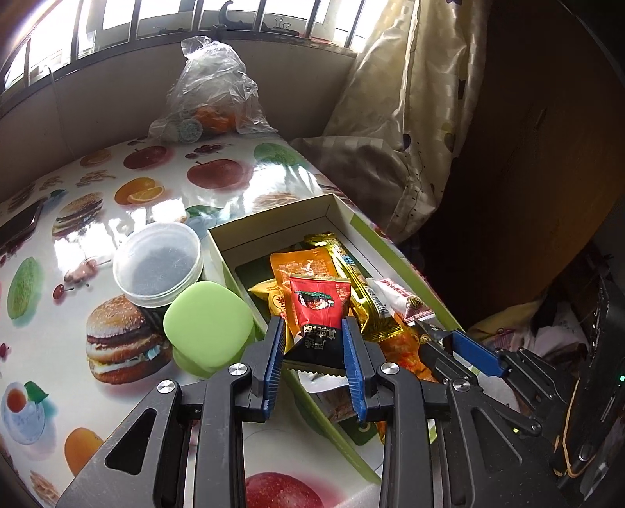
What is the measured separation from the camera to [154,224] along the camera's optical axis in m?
0.155

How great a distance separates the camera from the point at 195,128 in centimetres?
34.7

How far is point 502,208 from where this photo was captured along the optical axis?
1.987ft

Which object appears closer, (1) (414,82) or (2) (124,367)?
(2) (124,367)

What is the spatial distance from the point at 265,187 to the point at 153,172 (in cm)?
18.3

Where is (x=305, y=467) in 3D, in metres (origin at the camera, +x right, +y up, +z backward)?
(-0.004, -0.147, -0.126)

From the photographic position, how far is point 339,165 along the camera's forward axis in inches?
22.08

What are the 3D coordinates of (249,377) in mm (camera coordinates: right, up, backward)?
(-21, -39, -74)

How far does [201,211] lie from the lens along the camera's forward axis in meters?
0.256

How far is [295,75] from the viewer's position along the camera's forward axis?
477mm

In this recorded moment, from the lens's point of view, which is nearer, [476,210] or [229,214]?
[229,214]

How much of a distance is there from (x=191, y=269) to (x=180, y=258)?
0.043ft

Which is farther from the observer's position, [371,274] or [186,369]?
[371,274]

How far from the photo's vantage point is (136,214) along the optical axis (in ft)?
0.758

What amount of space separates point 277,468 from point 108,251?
26.0cm

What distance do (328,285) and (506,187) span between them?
2.636ft

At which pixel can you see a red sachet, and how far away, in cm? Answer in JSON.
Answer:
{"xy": [320, 309], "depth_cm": 12.2}

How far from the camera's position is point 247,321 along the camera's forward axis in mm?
129
